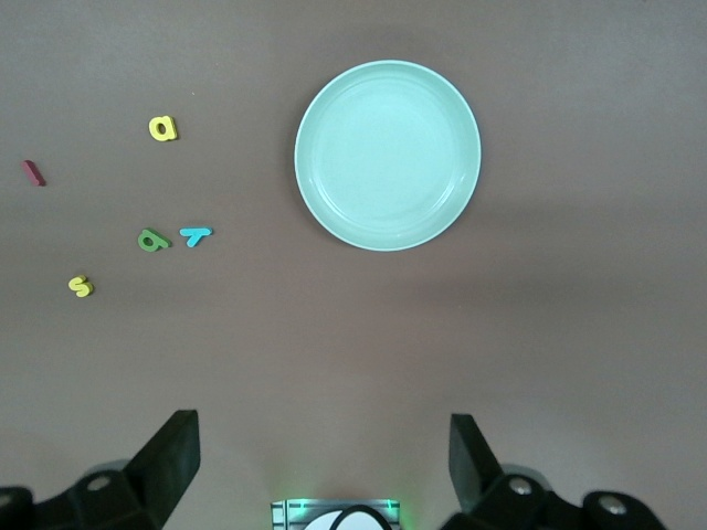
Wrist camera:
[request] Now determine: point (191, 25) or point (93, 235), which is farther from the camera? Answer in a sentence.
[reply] From the camera's viewpoint, the farther of point (191, 25) and point (93, 235) is point (93, 235).
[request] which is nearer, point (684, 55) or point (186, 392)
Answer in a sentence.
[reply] The nearer to the camera, of point (684, 55) and point (186, 392), is point (684, 55).
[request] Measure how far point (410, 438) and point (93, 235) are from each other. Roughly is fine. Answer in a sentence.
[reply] The straight-line distance between point (410, 438) and point (93, 235) is 19 in.
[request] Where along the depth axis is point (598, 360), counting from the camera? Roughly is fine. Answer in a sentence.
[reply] From the look of it, point (598, 360) is 23 in from the camera.
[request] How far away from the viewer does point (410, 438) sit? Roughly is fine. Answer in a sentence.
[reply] The estimated depth of point (410, 438) from the camera is 24 in.
